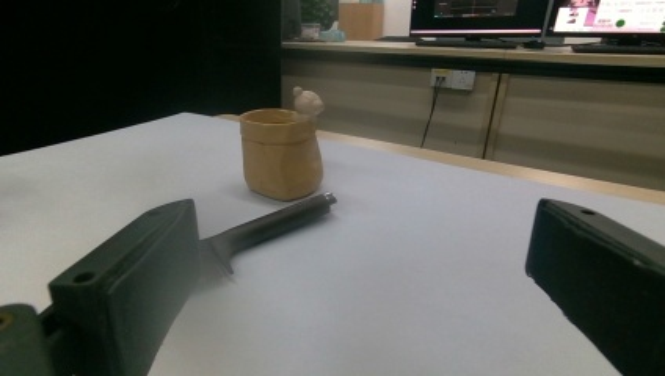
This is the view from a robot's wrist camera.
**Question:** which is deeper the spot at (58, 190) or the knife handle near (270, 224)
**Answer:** The spot at (58, 190)

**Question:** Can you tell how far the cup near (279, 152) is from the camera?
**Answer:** 32.3 centimetres

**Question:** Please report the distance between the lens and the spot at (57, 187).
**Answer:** 37.6 centimetres

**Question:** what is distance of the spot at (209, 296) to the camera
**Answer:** 22.6 centimetres

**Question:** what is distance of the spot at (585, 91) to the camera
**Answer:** 116.8 centimetres

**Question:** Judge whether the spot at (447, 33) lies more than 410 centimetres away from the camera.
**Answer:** No

